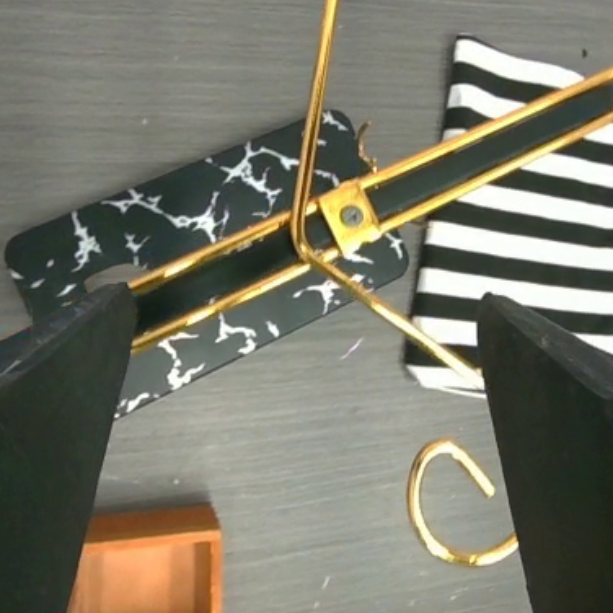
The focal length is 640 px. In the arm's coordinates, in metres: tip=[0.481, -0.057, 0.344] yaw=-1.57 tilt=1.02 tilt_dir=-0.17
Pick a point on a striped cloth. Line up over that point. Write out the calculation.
Striped cloth: at (543, 237)
Where the gripper would land: (263, 297)
Offset right in the picture ~ 0.296 m
Offset up in the picture ~ 0.055 m
Picture right, in the arm's axes = (cos(yaw), sin(yaw)) = (cos(-1.57), sin(-1.57)) = (0.001, -1.000)
Picture up, in the arm's axes = (-sin(yaw), cos(yaw)) = (1.000, 0.001)
Move = offset right * picture right + offset up * picture up = 0.296 * (0.001, -1.000) + 0.055 * (1.000, 0.001) = (0.055, -0.296) m
Target = tip + move = (0.481, -0.057) + (0.055, -0.296) = (0.536, -0.353) m
Distance to move = sqrt(0.055**2 + (-0.296)**2) = 0.301 m
Lined up before moving (within 0.02 m)? 0.301 >= 0.02, so no
